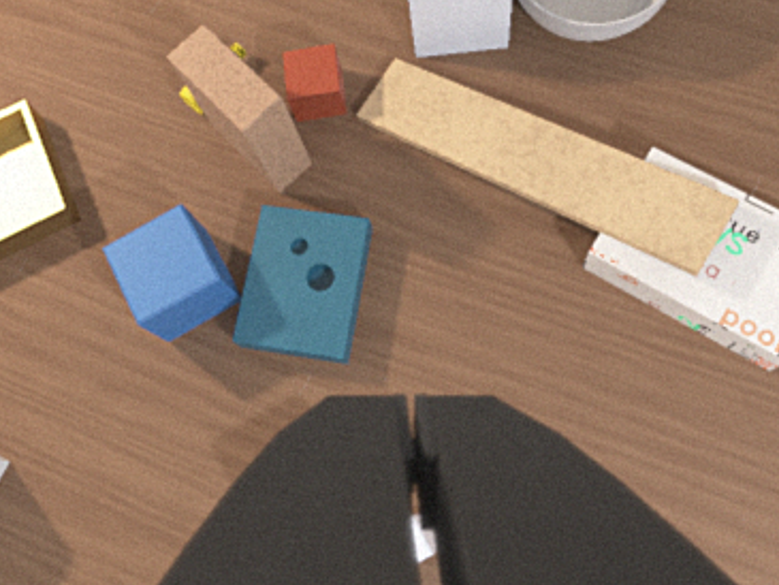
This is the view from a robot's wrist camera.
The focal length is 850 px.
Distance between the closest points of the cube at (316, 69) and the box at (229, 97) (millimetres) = 12
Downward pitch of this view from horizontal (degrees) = 75
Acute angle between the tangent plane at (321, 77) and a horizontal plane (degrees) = 0
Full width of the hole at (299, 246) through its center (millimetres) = 10
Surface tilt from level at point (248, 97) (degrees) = 0
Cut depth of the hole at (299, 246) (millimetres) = 6
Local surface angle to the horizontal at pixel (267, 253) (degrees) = 0
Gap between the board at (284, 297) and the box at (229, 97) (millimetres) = 14
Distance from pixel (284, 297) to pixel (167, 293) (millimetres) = 62
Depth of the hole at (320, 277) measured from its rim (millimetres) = 10
